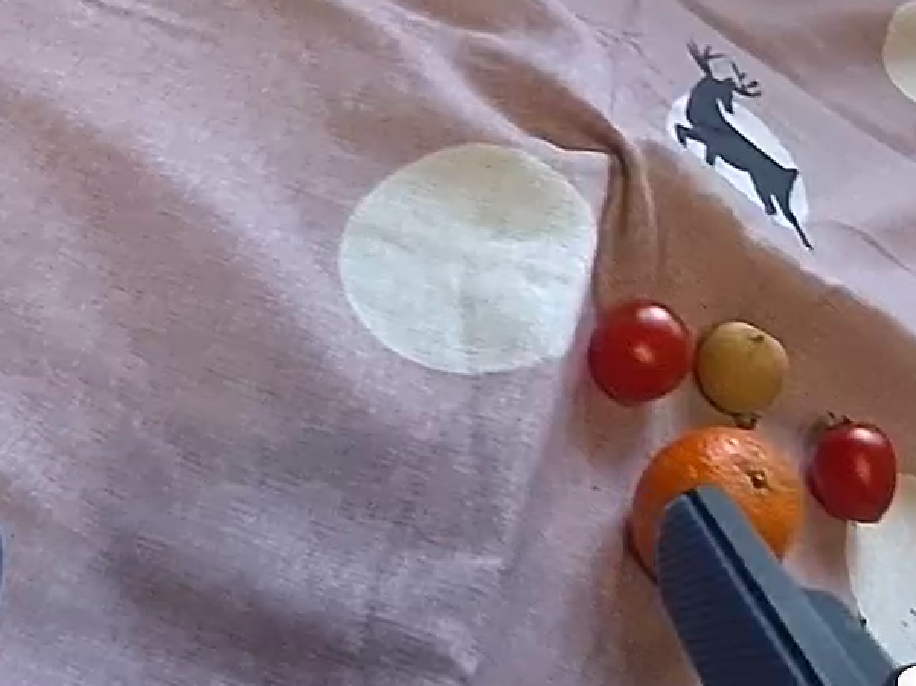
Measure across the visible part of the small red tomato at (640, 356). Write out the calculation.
Physical size: about 2.8 cm
Edges: (620, 403), (662, 305)
Size in the image = sqrt((662 - 620)^2 + (403 - 305)^2) = 107 px
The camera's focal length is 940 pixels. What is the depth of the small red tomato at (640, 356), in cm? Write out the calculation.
Distance from the camera = focal length * physical size / size in the image = 940 * 2.8 / 107 = 24.6 cm
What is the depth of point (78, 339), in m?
0.194
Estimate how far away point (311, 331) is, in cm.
20.4
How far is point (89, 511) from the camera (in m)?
0.173
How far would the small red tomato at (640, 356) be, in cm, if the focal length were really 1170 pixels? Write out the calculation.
Distance from the camera = focal length * physical size / size in the image = 1170 * 2.8 / 107 = 30.6 cm
